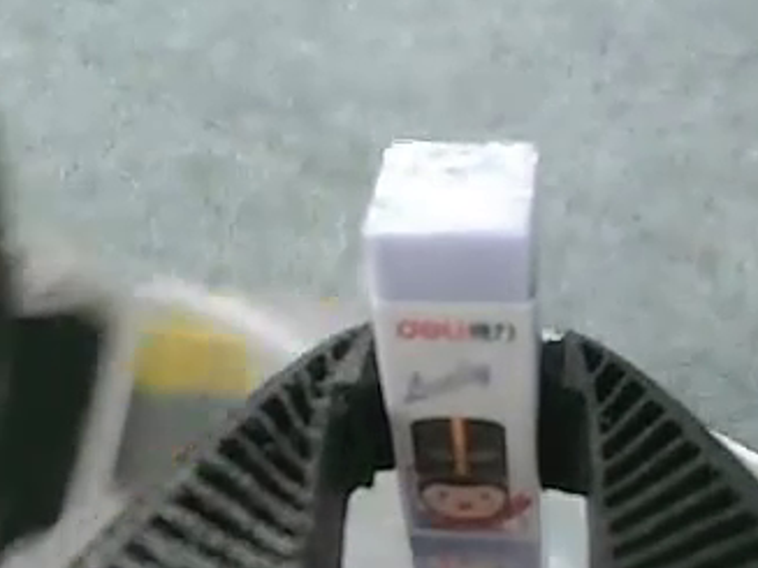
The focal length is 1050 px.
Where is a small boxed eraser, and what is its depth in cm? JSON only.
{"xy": [446, 232], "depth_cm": 11.4}
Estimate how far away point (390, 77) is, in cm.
45.6
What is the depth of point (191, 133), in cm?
47.3
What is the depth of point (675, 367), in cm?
35.3
